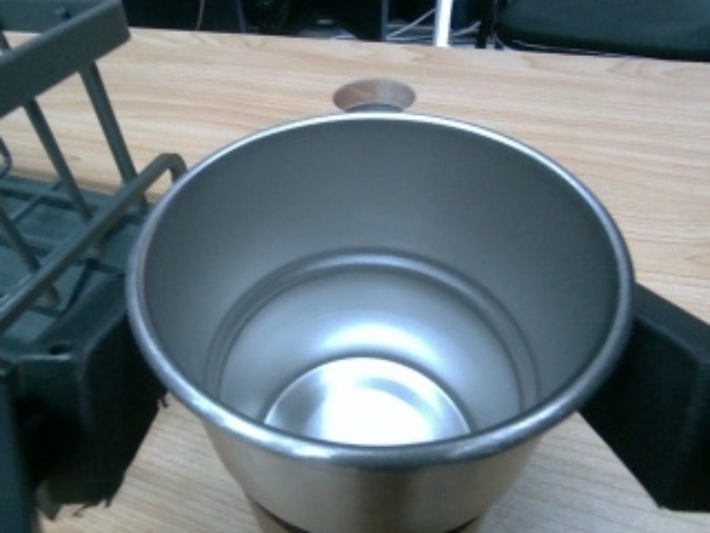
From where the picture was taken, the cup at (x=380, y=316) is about 124 millimetres away.
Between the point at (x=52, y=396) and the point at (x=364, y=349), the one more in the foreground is the point at (x=52, y=396).
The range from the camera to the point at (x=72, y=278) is 141 millimetres.
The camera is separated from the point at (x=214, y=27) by 1382 millimetres.
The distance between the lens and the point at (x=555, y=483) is 132 millimetres.
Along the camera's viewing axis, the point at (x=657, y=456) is 72 millimetres out.
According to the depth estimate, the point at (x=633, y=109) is 274 millimetres from the camera.
